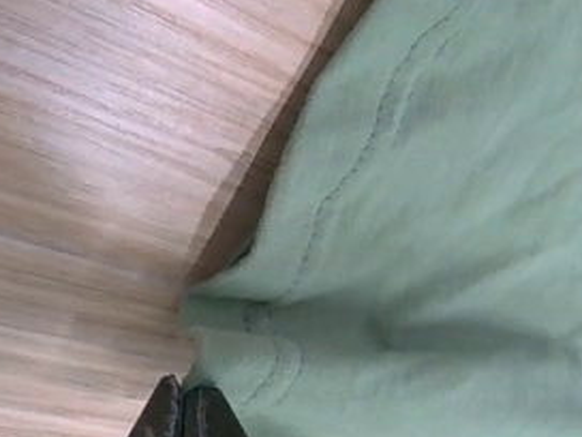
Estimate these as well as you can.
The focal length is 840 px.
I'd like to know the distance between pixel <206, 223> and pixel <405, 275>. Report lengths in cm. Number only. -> 5.1
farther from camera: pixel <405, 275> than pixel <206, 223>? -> yes
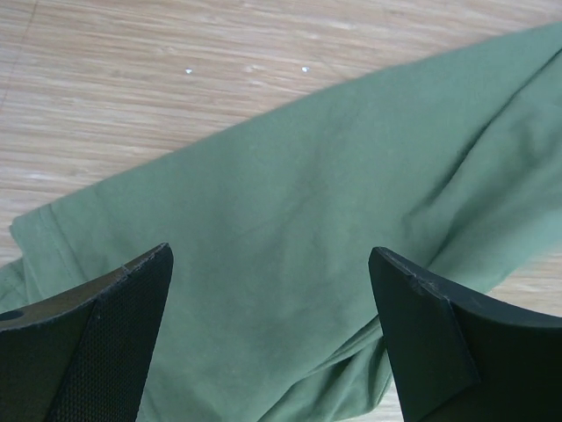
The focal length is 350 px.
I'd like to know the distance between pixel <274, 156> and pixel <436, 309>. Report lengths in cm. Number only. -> 16.4
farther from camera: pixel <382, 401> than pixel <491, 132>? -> no
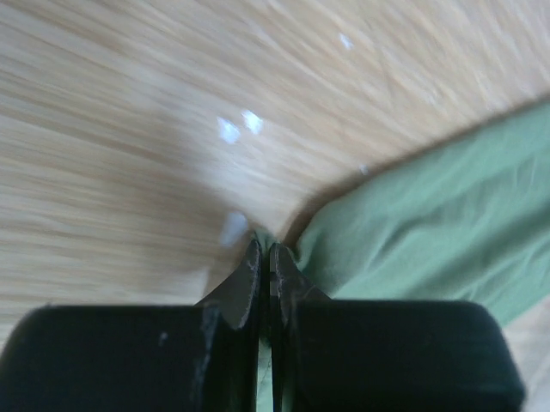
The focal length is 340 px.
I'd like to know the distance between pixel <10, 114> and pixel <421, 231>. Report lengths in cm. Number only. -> 19.5
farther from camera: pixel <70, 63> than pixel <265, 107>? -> no
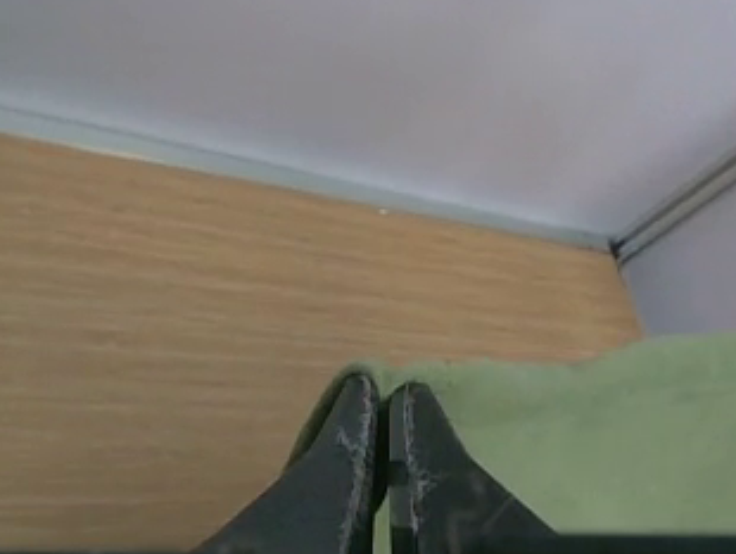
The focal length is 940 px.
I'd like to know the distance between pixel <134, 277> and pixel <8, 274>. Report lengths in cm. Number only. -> 9.0
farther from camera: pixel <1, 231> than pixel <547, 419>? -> yes
